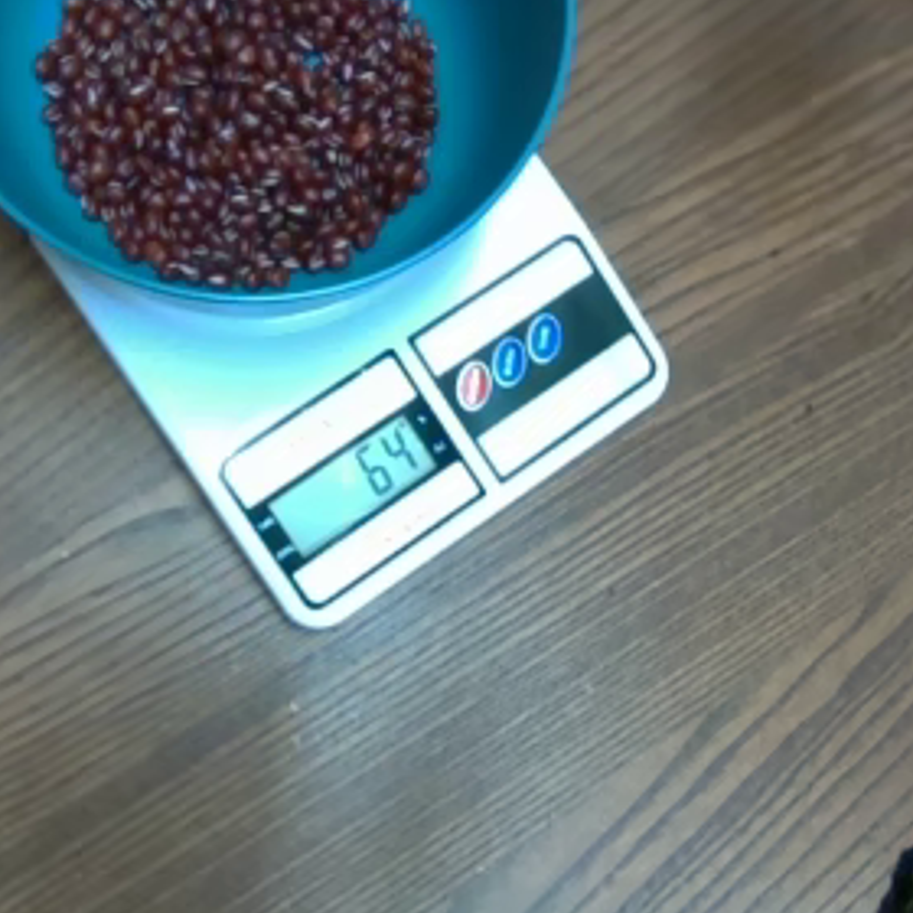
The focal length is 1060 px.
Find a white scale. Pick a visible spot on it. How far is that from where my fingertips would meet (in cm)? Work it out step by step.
Where the fingertips would meet: at (388, 899), depth ≈ 9.5 cm
White scale: at (370, 412), depth ≈ 33.4 cm
Ahead = object depth − fingertip depth = 33.4 − 9.5 = 23.9 cm
Right of the fingertips ≈ -0.8 cm
Down from the fingertips ≈ -6.9 cm
Total distance = √(ahead² + right² + down²) = √(23.9² + (-0.8)² + (-6.9)²) = 24.9 cm
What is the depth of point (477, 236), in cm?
34.2
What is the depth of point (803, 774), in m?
0.361
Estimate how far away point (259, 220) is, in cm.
30.8
